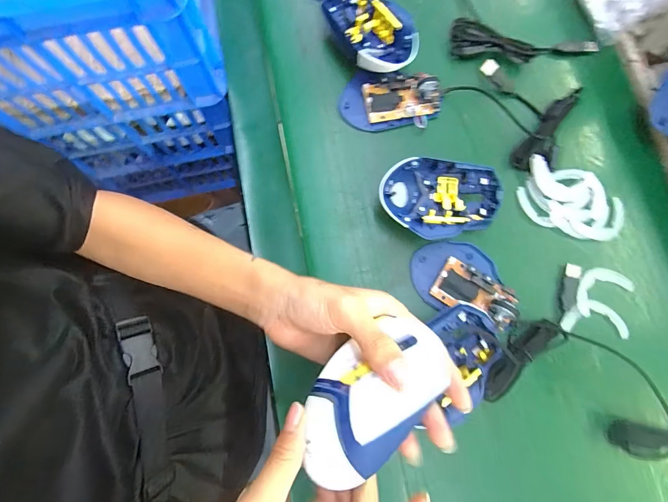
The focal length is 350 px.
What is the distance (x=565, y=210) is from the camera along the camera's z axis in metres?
0.365

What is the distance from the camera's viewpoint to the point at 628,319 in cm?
35.0

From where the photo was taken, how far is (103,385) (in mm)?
294

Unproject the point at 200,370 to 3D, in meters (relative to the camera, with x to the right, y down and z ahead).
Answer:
(-0.135, 0.120, 0.351)

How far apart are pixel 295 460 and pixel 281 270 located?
128mm

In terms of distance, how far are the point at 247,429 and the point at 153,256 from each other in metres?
0.213

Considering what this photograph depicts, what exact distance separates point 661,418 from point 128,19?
1.885ft

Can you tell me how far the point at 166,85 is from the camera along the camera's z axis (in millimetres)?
368

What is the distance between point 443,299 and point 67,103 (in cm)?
44.3

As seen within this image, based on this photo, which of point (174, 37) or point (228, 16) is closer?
point (174, 37)

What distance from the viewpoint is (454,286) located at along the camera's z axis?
1.135 feet

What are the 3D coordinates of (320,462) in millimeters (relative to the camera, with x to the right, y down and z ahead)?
(-9, 131, 220)

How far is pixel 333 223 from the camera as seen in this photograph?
36.5 cm

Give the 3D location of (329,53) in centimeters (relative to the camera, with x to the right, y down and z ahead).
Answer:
(-0.6, -22.4, 39.3)

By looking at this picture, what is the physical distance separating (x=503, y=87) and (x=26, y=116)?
524 millimetres

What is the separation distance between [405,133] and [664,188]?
0.953ft

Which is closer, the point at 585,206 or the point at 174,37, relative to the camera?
the point at 174,37

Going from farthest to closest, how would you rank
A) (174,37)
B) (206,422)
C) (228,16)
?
(228,16), (206,422), (174,37)

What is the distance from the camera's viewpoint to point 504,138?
0.378 m

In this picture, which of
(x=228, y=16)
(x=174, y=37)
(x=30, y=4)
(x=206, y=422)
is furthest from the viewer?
(x=228, y=16)

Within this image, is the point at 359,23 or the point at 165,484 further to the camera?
the point at 359,23

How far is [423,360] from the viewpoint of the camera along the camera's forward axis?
0.217 m

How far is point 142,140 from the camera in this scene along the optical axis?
0.449m
